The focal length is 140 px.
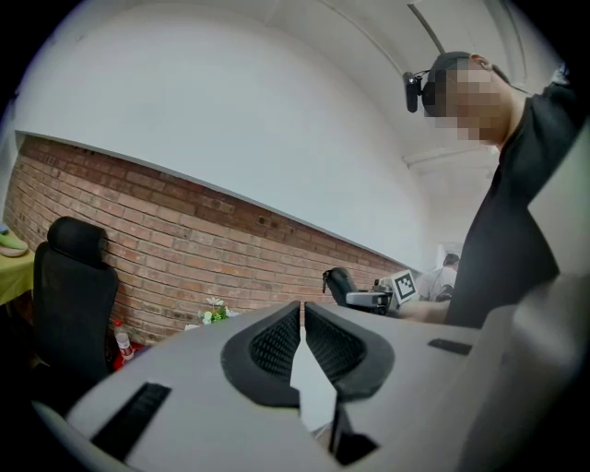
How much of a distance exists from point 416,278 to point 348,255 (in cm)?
224.4

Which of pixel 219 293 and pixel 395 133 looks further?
pixel 395 133

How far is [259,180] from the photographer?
584mm

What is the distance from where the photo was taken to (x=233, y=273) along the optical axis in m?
0.675

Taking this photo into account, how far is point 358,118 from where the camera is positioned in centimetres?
96.5

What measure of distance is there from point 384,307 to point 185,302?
0.823 meters

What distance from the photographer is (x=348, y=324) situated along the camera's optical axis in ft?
0.231

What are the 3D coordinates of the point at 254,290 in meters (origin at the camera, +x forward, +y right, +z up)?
(0.731, -0.229, -0.310)

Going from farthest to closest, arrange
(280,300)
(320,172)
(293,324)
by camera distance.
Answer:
(280,300) → (320,172) → (293,324)

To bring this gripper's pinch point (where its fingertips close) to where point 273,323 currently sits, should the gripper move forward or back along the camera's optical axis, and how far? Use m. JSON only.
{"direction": "back", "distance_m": 0.035}

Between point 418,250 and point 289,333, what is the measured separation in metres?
2.533

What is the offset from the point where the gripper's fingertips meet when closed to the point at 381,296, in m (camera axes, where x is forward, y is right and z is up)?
(0.155, 0.180, -0.081)

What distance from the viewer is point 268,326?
7.1 centimetres

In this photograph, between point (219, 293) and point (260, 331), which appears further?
point (219, 293)

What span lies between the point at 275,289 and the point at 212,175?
2.206ft

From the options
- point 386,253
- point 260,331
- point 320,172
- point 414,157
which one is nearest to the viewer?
point 260,331

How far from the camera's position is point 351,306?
0.960 ft

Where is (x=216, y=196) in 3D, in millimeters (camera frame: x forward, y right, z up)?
(621, -395, 193)

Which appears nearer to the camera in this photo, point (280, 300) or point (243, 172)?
point (243, 172)

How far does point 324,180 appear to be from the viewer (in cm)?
76.4

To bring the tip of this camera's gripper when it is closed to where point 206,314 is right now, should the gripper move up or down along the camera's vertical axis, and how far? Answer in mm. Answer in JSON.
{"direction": "down", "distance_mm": 283}

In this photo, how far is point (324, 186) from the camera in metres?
0.770

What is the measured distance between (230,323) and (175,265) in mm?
708

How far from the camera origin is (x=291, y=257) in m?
0.841

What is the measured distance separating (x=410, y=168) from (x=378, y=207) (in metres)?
1.328

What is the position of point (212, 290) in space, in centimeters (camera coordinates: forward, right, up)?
(61.9, -42.4, -28.2)

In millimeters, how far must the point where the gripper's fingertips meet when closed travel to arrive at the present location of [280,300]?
789
